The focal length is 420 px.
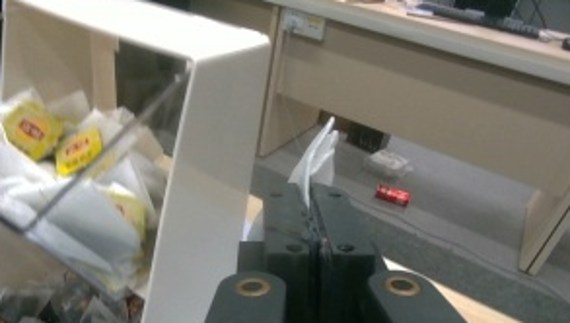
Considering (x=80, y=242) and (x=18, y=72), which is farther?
(x=18, y=72)

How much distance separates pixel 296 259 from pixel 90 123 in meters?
0.220

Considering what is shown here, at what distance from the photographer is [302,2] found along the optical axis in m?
1.563

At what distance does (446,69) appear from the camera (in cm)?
143.4

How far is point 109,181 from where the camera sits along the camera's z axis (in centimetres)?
21.1

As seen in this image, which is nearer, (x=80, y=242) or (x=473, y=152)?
(x=80, y=242)

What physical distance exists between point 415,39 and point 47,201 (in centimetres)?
141.5

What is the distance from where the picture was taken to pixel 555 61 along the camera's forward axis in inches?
50.36

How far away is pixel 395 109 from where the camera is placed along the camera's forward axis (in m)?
1.575

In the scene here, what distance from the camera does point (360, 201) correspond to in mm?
1796

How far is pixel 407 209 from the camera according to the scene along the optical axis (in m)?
1.790

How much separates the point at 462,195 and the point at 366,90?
2.485 feet

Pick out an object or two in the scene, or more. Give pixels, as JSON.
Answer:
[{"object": "white tea bag", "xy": [318, 158]}]

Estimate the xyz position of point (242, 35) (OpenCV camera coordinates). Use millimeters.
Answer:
(-23, -66, 228)

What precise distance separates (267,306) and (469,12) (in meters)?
1.841

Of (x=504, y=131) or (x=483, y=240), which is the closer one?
(x=504, y=131)

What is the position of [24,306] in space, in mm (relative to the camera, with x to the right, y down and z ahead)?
(-175, 97, 267)

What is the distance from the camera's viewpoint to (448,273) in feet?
4.861
